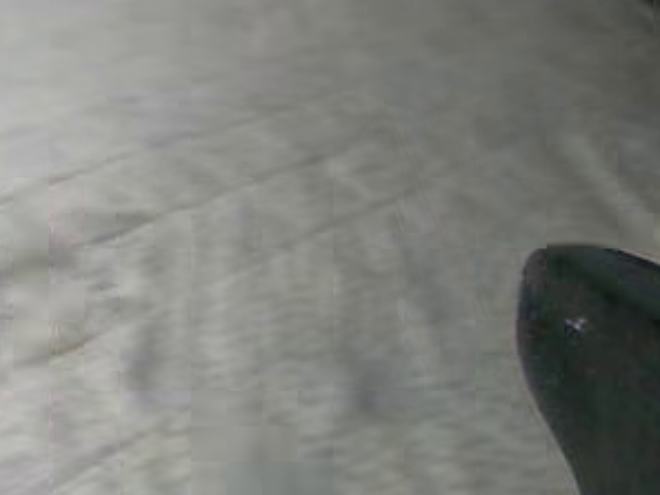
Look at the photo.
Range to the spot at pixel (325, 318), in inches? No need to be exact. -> about 28in
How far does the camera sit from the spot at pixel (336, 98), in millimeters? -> about 1046mm
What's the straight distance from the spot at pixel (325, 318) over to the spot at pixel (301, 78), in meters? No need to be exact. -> about 0.44m
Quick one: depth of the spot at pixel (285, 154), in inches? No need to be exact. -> about 36in
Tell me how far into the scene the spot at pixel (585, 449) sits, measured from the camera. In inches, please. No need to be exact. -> about 4in
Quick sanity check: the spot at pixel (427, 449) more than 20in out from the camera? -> yes
